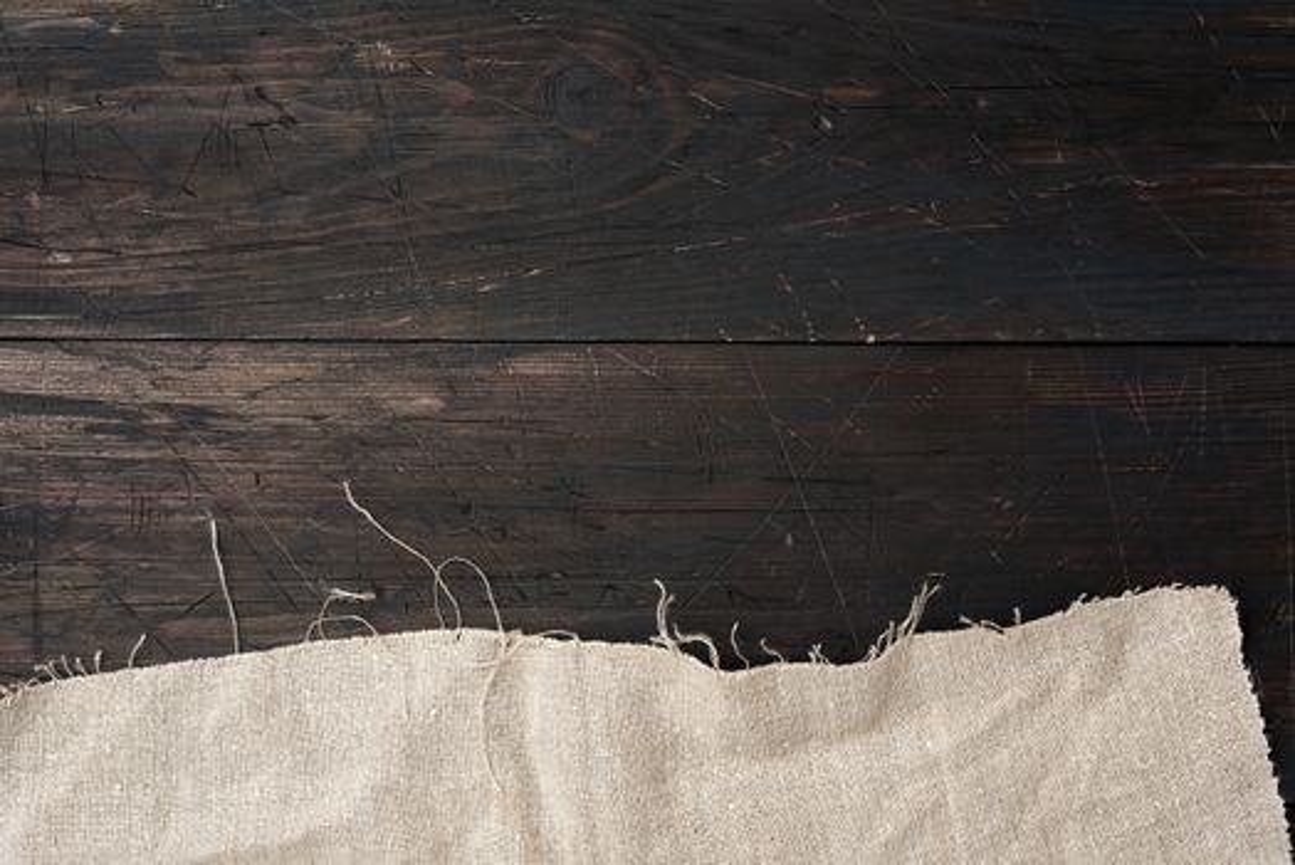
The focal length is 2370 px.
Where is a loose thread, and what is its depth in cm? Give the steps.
Location: (441, 577)
Edge pixels: (342, 485), (507, 638)
Span in the image = √((507 − 342)² + (638 − 485)²) = 225 px
Actual span ≈ 7.0 cm
Depth = focal length × actual span / span in the image = 2370 × 7.0 / 225 = 73.7 cm
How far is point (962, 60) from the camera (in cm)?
74.5
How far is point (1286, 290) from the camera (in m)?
0.74
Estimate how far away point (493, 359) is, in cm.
73.7
